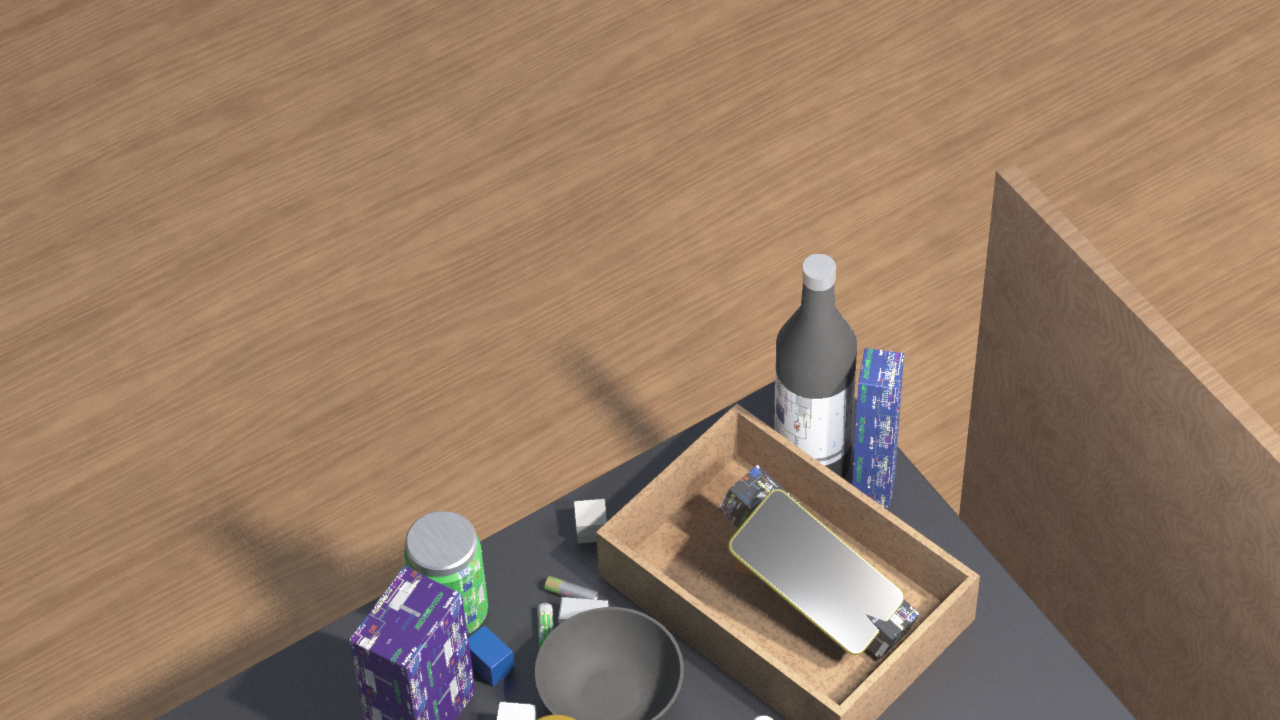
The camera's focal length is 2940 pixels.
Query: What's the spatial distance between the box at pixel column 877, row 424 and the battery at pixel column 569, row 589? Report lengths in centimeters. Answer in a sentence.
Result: Measured point to point, the box at pixel column 877, row 424 and the battery at pixel column 569, row 589 are 33 cm apart.
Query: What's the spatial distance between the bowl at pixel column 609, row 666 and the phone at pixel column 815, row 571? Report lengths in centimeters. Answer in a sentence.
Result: Measured point to point, the bowl at pixel column 609, row 666 and the phone at pixel column 815, row 571 are 22 cm apart.
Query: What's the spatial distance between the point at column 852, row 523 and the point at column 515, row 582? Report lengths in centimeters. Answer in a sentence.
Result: Measured point to point, the point at column 852, row 523 and the point at column 515, row 582 are 33 cm apart.
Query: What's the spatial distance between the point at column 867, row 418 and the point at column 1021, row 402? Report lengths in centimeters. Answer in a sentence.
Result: Measured point to point, the point at column 867, row 418 and the point at column 1021, row 402 are 44 cm apart.
